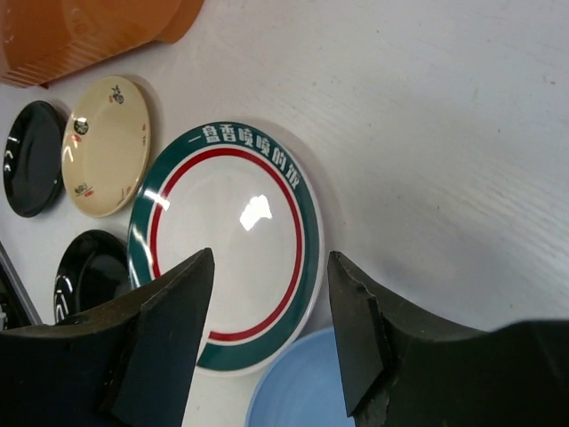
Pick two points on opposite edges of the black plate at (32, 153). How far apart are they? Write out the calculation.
Real size ≈ 14.8 cm
Edge pixels: (30, 217), (36, 101)
Apparent size = √((36 − 30)² + (217 − 101)²) = 116 px
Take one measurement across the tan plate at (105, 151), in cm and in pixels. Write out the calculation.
Real size ≈ 15.2 cm
Edge pixels: (106, 77), (106, 215)
Apparent size = 215 − 77 = 138 px
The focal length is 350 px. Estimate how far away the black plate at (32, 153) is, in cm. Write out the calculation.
Distance = focal length × real size ÷ apparent size = 350 × 14.8 ÷ 116 = 44.7 cm
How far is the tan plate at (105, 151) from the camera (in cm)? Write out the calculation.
Distance = focal length × real size ÷ apparent size = 350 × 15.2 ÷ 138 = 38.6 cm
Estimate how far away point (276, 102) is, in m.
0.279
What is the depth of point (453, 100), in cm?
21.3
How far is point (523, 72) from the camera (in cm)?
19.5
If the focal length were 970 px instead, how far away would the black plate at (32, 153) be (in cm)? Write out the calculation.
Distance = focal length × real size ÷ apparent size = 970 × 14.8 ÷ 116 = 123.8 cm
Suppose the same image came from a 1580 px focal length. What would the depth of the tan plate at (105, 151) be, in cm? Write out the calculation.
Distance = focal length × real size ÷ apparent size = 1580 × 15.2 ÷ 138 = 174.0 cm
